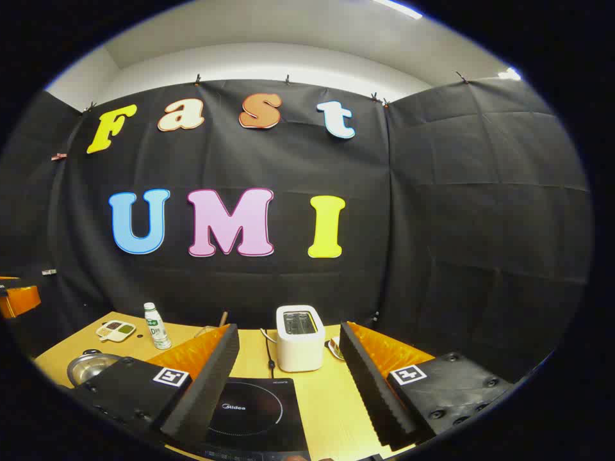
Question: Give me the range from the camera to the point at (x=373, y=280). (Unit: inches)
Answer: It's roughly 39.6 in from the lens.

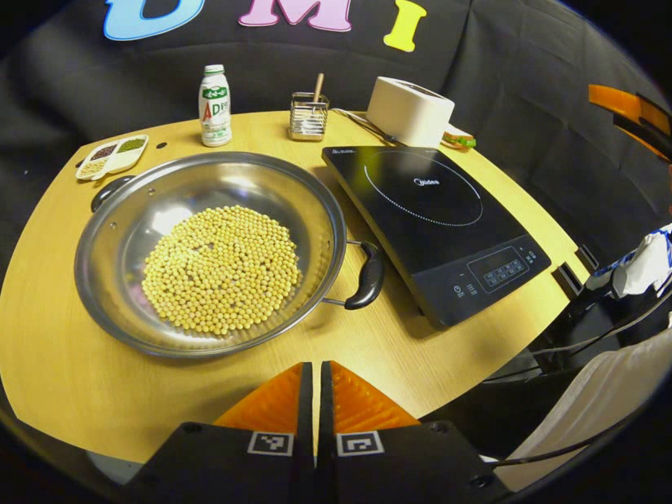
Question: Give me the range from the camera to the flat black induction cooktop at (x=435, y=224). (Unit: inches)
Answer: It's roughly 12.5 in from the lens.

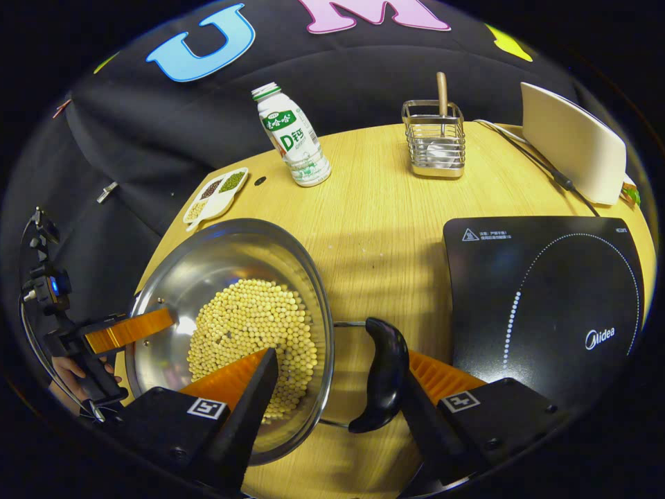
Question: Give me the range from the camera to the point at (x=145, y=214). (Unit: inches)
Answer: It's roughly 26.8 in from the lens.

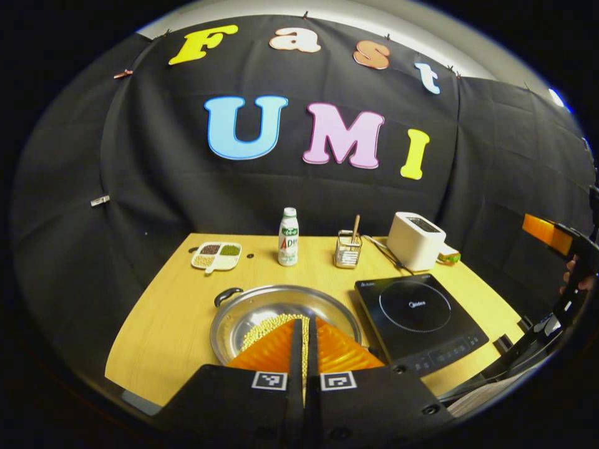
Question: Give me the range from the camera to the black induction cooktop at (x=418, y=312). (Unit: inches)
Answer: It's roughly 14.4 in from the lens.

